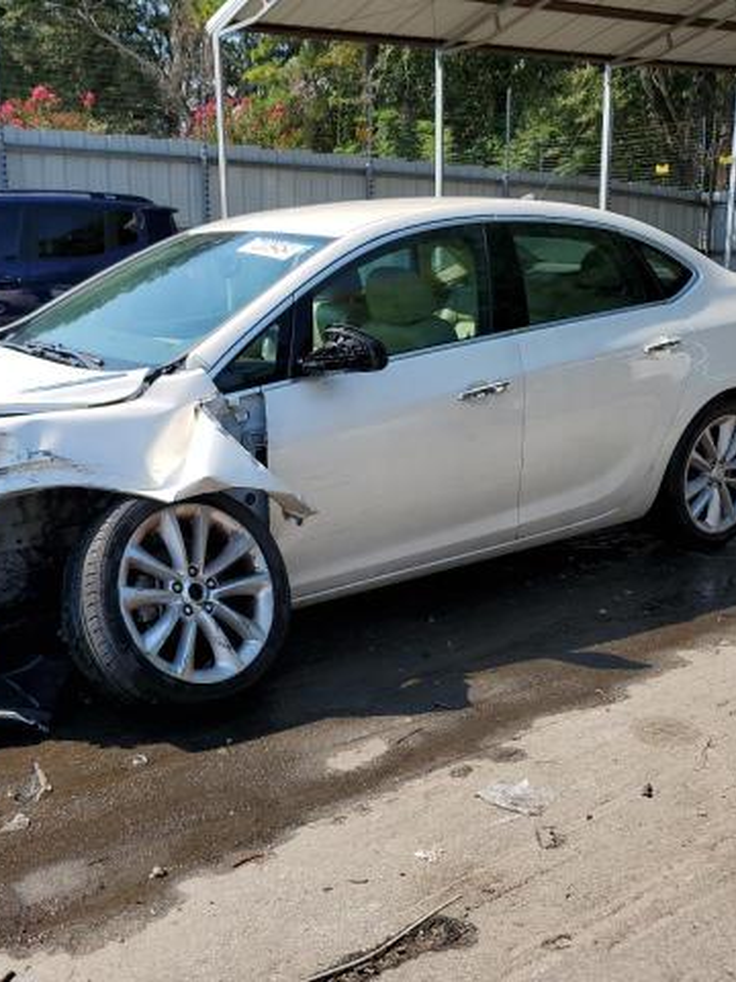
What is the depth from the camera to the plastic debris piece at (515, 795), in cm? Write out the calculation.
Edges: (475, 795), (546, 796)
Real span parallel to the image plane ≈ 21.7 cm
Span in pixels = √((546 - 475)² + (796 - 795)²) = 71 px
Focal length ≈ 1120 px
Depth = focal length · real span / span in pixels = 1120 · 21.7 / 71 = 342.3 cm
